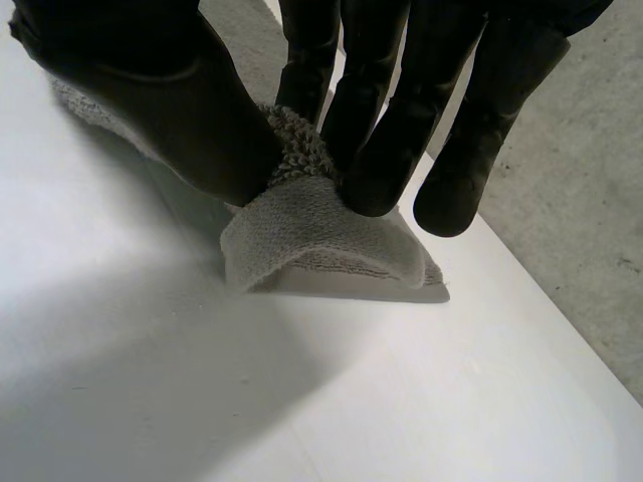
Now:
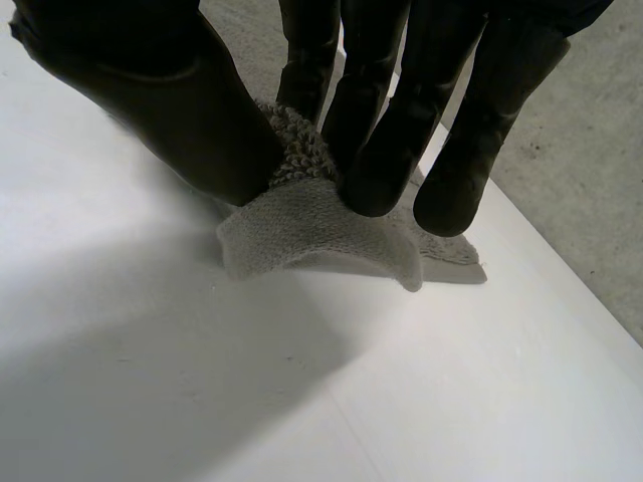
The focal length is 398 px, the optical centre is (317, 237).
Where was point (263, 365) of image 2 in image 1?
[228, 395]
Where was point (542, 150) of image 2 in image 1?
[511, 169]
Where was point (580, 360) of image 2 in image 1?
[541, 377]
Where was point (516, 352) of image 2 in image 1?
[480, 372]
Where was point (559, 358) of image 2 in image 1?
[521, 376]
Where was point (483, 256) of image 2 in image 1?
[447, 276]
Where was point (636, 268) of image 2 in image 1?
[597, 285]
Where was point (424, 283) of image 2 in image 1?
[391, 306]
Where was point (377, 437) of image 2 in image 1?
[338, 463]
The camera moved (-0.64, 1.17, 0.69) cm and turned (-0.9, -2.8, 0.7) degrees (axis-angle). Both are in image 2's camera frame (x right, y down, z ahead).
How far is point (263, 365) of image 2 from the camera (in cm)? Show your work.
Same point in image 1: (228, 395)
Lens distortion: small
Without the rotation = (228, 395) rotated by (0.9, 2.8, -0.7) degrees = (251, 387)
Disparity in y = 387 - 365 = 22 px
Pixels from centre = 387 - 237 = 150 px
Depth = (focal length * move down - pixels from centre * move ahead) / disparity = (398 * 1.17 - 150 * 0.69) / 22 = (465.66 - 103.5) / 22 = 362.16 / 22 = 16.5 cm
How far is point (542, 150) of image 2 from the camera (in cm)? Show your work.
Same point in image 1: (511, 169)
Lens distortion: small
Without the rotation = (511, 169) rotated by (0.9, 2.8, -0.7) degrees = (535, 158)
Disparity in y = 158 - 150 = 8 px, too small to triangulate
Depth by eye: about 58.3 cm
